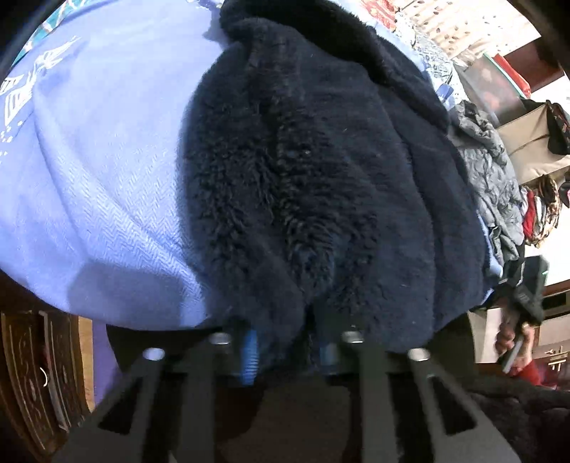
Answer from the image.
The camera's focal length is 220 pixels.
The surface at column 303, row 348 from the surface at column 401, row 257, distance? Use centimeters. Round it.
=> 8 cm
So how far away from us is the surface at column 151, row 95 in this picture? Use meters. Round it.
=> 0.12 m
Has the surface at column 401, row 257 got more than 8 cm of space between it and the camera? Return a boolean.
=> True
